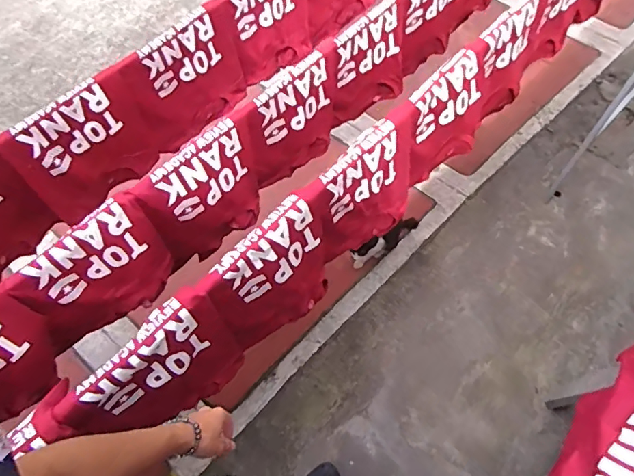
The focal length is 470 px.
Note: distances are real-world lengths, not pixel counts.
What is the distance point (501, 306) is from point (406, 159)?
655mm

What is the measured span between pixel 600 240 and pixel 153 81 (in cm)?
154.4

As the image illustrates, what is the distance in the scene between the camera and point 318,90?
49.93 inches

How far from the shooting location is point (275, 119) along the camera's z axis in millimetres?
1223

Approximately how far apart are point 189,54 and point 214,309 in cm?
77.5

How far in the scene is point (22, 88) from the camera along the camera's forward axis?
2.073 m

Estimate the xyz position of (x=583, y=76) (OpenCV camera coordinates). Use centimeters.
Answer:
(116.1, -70.3, 203.3)

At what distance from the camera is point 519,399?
4.561ft

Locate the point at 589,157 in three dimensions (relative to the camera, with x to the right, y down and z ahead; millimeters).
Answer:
(1005, -296, 1725)

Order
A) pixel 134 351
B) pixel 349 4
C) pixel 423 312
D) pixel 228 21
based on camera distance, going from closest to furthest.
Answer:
pixel 134 351 < pixel 228 21 < pixel 423 312 < pixel 349 4

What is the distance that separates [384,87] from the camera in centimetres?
148.8

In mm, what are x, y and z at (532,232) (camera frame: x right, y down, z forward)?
(771, -18, 1671)

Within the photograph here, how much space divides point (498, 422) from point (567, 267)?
618 millimetres

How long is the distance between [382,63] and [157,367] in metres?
1.054

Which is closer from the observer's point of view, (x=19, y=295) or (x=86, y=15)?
(x=19, y=295)

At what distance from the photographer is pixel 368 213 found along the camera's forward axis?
119.8 centimetres

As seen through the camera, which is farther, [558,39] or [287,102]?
[558,39]

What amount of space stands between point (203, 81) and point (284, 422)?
1.051 m

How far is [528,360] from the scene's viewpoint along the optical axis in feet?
4.861

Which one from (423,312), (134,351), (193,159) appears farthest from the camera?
(423,312)

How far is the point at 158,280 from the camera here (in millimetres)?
1210

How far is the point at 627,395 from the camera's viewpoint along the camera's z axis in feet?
2.889

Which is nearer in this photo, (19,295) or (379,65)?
(19,295)
